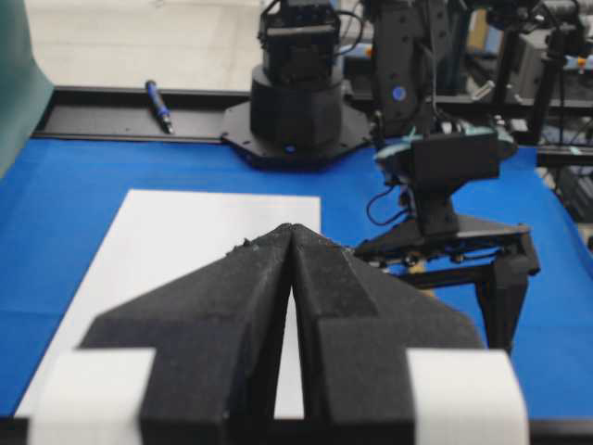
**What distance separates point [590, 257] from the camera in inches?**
About 23in from the camera.

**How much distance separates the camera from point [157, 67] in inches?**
Approximately 111in.

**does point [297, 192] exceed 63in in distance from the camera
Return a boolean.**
false

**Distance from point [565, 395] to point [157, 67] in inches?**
Straight line: 115in.

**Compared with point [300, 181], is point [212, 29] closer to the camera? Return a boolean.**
false

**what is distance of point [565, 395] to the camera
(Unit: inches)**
I'd say 3in.

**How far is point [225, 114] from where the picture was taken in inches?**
Approximately 33in.

